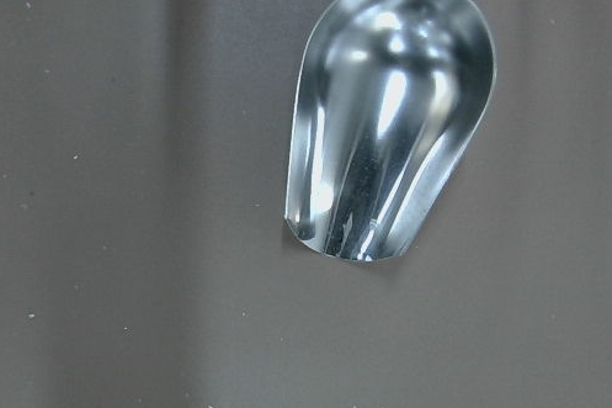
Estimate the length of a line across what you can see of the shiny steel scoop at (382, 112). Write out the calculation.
Actual size ≈ 9.1 cm
Edge pixels: (299, 92), (471, 135)
Size in pixels = √((471 - 299)² + (135 - 92)²) = 177 px
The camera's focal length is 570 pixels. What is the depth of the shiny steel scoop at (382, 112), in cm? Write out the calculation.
Distance = focal length × actual size / size in pixels = 570 × 9.1 / 177 = 29.3 cm
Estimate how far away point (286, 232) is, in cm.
33.0
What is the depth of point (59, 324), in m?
0.334
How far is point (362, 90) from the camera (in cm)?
29.6
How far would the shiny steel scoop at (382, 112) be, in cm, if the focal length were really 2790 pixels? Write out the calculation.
Distance = focal length × actual size / size in pixels = 2790 × 9.1 / 177 = 143.4 cm
